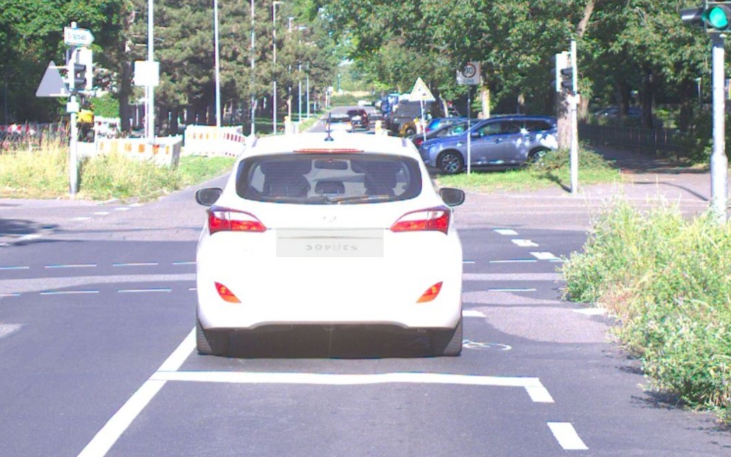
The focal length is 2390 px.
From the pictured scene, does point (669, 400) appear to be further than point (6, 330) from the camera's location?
No

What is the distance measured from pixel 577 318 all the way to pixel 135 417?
7.00 m

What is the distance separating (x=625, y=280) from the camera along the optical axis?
2046cm

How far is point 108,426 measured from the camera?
12.4m

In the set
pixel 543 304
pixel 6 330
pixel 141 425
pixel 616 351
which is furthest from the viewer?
pixel 543 304

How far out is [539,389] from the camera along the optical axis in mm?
14446

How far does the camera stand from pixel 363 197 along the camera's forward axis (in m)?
15.1

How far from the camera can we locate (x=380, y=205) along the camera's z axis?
1501cm

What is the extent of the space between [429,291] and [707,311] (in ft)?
5.69

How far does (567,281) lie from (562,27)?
111ft

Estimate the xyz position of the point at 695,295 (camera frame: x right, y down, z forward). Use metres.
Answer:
(2.30, 0.47, 16.74)

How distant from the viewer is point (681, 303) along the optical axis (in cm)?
1694

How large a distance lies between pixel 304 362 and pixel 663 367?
3.24m

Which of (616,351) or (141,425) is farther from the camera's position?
(616,351)

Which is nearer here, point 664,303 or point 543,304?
point 664,303

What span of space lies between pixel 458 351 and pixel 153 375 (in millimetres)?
2048

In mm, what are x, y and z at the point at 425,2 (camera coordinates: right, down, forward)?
(1455, -5433, 57845)

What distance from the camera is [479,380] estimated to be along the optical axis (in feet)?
48.5

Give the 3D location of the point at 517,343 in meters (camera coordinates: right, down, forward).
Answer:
(1.10, 0.82, 17.28)

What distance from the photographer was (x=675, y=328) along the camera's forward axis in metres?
14.4

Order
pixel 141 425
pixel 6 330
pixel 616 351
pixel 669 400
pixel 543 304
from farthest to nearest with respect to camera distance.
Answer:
pixel 543 304
pixel 6 330
pixel 616 351
pixel 669 400
pixel 141 425

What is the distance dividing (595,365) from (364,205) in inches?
79.3

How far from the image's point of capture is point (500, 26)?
58.4 m
